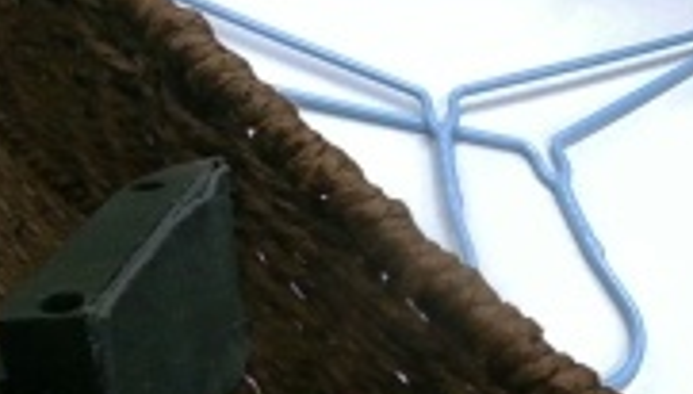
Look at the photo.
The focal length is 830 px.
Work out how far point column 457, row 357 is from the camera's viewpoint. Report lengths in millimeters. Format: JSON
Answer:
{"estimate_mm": 127}
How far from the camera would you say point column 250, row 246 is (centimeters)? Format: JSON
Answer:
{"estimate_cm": 17.0}
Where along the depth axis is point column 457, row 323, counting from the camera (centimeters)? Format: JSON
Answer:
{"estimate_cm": 12.2}
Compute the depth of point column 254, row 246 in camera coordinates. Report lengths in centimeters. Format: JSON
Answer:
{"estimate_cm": 16.8}
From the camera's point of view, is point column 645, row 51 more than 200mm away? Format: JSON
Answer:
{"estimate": true}
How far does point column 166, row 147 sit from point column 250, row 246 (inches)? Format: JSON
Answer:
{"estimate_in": 1.0}
